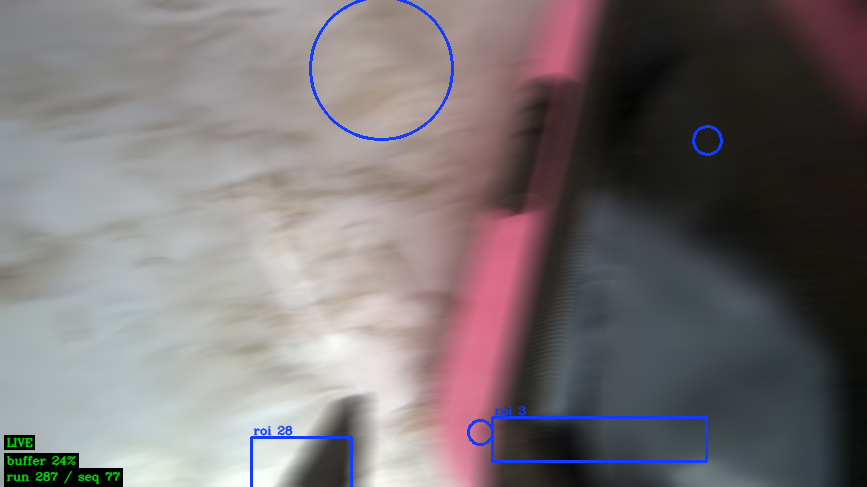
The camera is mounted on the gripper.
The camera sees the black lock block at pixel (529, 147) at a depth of 17.8 cm.
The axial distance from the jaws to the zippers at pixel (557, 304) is 5.0 cm.
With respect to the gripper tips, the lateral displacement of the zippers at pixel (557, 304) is 5.4 cm to the right.
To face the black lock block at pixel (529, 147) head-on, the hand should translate 5.3 cm to the right and 4.1 cm up.
